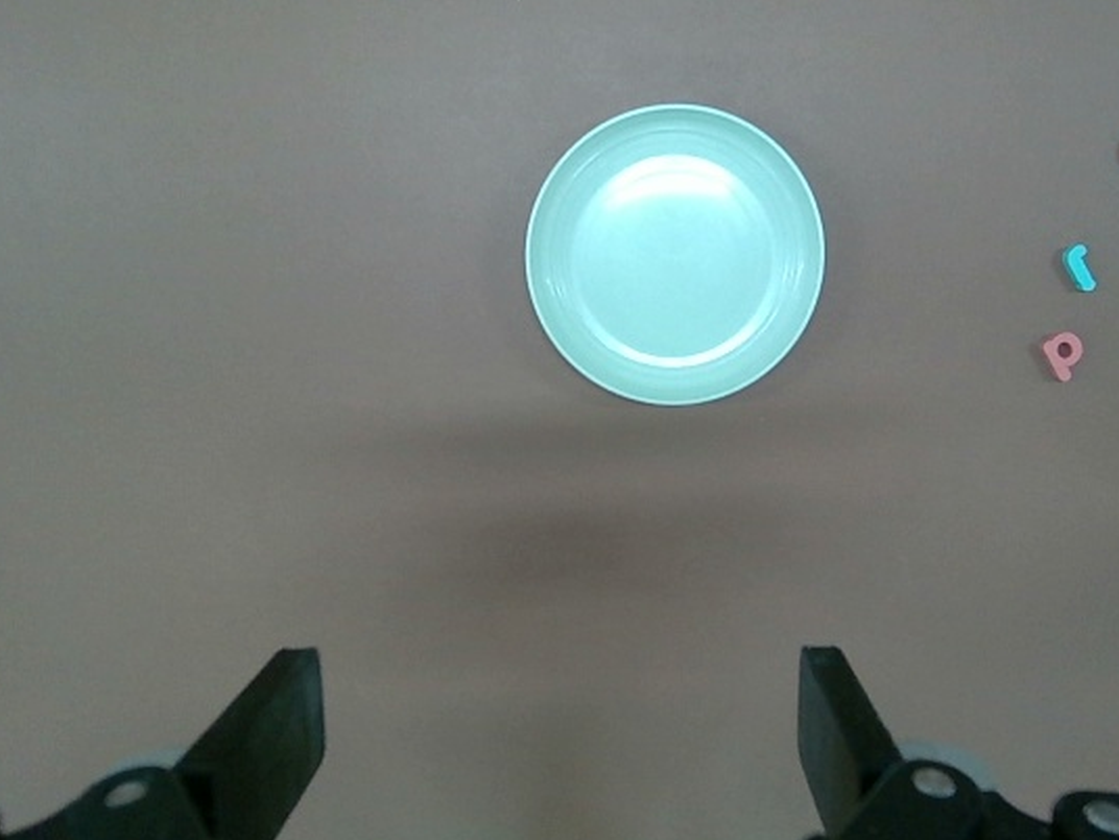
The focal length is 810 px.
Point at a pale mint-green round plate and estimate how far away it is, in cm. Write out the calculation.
Location: (675, 253)
Edge pixels: (675, 105), (675, 404)
Size in the image = 404 - 105 = 299 px
True size ≈ 19.8 cm
Distance = focal length · true size / size in the image = 810 · 19.8 / 299 = 53.6 cm
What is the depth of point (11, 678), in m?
0.609
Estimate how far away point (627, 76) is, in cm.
54.3
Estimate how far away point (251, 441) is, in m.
0.581
